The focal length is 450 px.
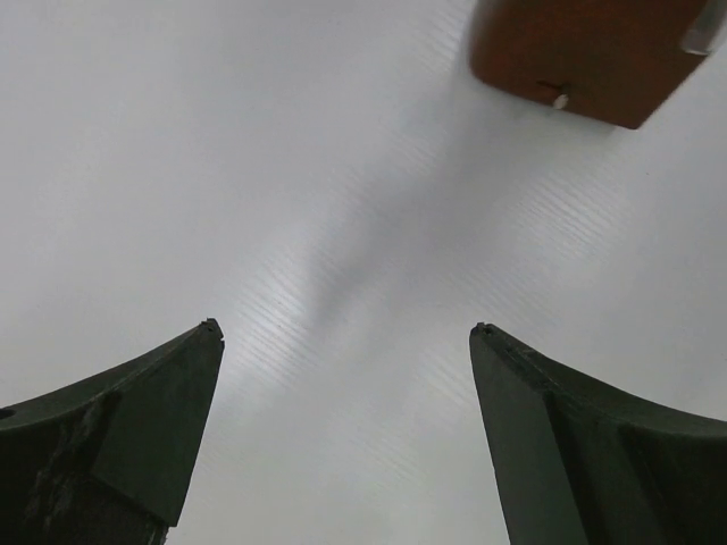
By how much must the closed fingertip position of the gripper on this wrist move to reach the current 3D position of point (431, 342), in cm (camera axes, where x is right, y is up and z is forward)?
(4.7, -2.2, 13.2)

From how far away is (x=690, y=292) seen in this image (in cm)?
27.6

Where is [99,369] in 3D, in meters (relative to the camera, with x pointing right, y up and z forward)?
(-0.174, -0.060, 0.287)

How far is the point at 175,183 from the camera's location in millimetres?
276

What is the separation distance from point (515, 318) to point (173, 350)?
0.219 metres

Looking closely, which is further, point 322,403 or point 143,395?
point 322,403

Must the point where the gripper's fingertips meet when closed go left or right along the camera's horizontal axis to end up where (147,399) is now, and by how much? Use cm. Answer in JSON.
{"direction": "left", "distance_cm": 4.2}

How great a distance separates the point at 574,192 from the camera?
0.272 m

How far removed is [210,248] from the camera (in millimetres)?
279

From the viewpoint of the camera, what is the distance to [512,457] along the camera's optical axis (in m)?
0.109

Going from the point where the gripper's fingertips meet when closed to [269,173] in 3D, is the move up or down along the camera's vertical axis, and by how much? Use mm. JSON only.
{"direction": "up", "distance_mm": 83}

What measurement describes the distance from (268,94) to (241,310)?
134 millimetres

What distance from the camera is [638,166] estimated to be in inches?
10.63

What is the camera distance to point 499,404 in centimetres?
12.0

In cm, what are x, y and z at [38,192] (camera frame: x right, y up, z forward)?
(-20.7, 5.4, 27.8)

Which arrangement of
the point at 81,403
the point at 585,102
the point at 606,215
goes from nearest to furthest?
the point at 81,403, the point at 585,102, the point at 606,215

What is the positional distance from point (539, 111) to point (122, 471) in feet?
0.902

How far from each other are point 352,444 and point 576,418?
0.231m

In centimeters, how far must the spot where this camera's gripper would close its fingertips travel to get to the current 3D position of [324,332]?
13.5

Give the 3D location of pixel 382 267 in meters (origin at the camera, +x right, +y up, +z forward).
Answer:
(0.010, 0.007, 0.278)

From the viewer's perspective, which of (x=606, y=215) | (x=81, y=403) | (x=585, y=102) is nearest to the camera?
(x=81, y=403)

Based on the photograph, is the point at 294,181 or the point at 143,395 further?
the point at 294,181

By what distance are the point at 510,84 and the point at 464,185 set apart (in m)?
0.062

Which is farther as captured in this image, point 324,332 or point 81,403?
point 324,332

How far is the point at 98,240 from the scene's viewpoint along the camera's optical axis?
0.917 feet

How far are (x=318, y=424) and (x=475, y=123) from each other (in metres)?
0.213

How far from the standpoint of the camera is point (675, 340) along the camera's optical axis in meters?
0.279
